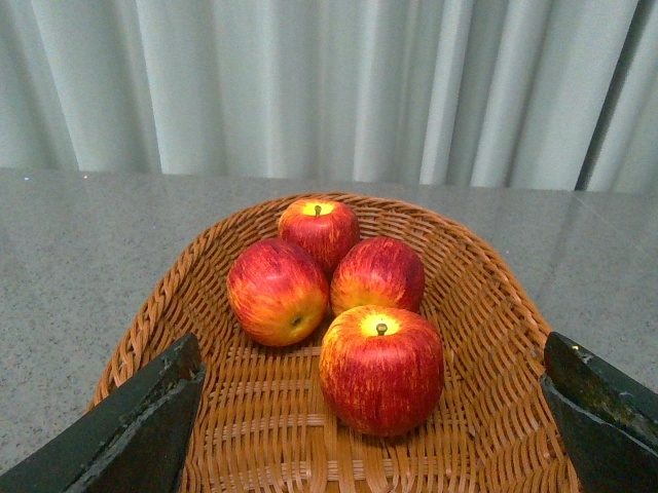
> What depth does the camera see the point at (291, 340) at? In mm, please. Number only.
284
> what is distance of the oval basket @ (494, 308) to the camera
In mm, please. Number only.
278
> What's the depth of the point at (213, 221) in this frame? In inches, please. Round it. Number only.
19
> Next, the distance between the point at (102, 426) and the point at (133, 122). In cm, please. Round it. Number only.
65
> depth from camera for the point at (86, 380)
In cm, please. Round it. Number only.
28
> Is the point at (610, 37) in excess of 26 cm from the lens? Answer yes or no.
yes
